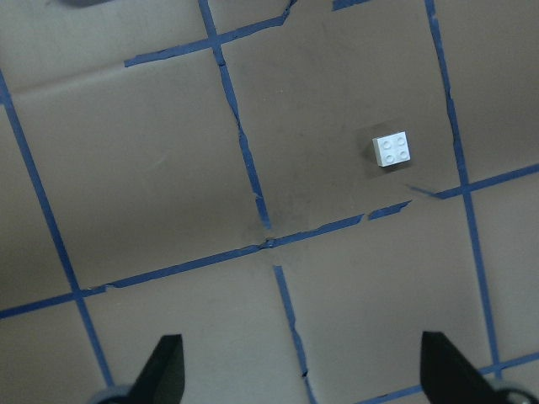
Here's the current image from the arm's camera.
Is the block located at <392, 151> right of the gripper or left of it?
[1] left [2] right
2
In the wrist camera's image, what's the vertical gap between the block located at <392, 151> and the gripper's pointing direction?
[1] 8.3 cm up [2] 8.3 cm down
1
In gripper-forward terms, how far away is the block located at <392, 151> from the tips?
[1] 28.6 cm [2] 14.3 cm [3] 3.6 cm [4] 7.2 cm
1
